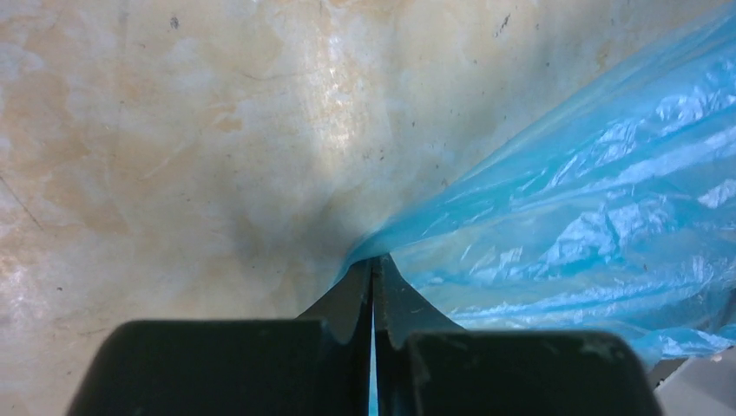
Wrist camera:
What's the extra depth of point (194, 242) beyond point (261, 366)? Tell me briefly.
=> 8.8 cm farther.
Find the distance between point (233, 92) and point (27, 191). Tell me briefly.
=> Straight line: 5.8 cm.
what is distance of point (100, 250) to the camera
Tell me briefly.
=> I'd say 10.6 cm.
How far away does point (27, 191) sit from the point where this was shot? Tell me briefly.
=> Depth: 9.5 cm.
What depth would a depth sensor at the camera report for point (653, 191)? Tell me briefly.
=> I'd say 21.0 cm.
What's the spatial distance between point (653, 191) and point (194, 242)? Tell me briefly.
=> My estimate is 23.5 cm.
